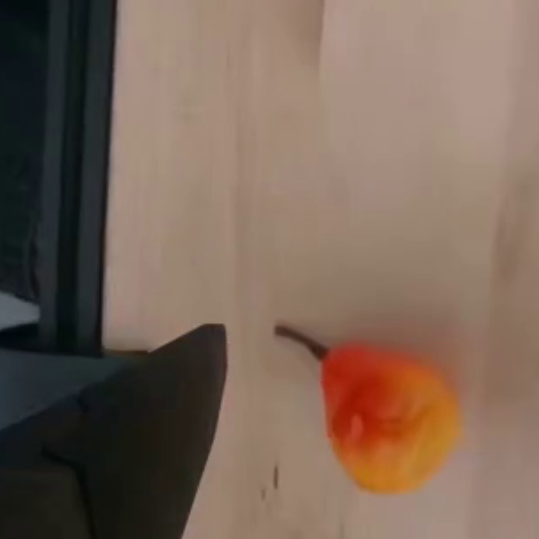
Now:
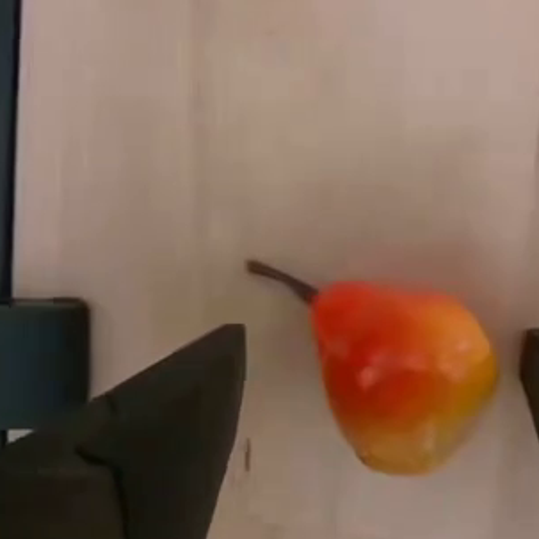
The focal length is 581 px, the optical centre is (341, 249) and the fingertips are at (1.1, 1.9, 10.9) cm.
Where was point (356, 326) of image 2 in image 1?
[355, 376]
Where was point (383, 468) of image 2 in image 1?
[370, 488]
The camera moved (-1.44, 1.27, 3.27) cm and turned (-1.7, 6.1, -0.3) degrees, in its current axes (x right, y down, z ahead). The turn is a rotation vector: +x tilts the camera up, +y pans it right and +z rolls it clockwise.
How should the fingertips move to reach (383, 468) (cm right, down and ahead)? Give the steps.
In image 1: (370, 488)
Lens distortion: small
Corrected for the turn = (370, 488) rotated by (1.7, -6.1, 0.3) degrees = (307, 468)
Disparity in x = 307 - 383 = -76 px
Pixels from centre = 307 - 341 = -34 px
Depth = (focal length * move right - pixels from centre * move ahead) / disparity = (581 * (-1.44) - (-34) * 3.27) / (-76) = (-836.64 - (-111.18)) / (-76) = -725.46 / (-76) = 9.5 cm
Right of the camera = (x - centre x) * depth / focal length = (383 - 341) * 9.5 / 581 = 0.7 cm
Down from the camera = (y - centre y) * depth / focal length = (468 - 249) * 9.5 / 581 = 3.6 cm
From the fingertips = (right, down, depth) - fingertips = (0.7, 3.6, 9.5) - (1.1, 1.9, 10.9) = (-0.4, 1.7, -1.4) cm
Would the fingertips close on that exact spot? maybe
